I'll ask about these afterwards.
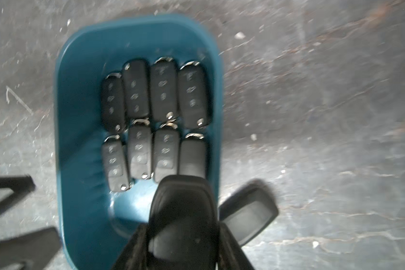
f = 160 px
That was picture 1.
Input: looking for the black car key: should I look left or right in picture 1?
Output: left
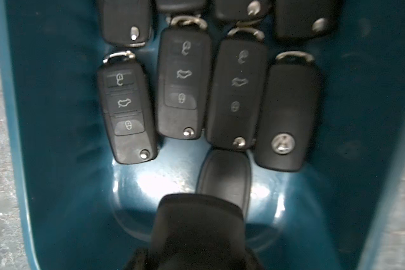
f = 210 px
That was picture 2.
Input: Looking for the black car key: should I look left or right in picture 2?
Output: left
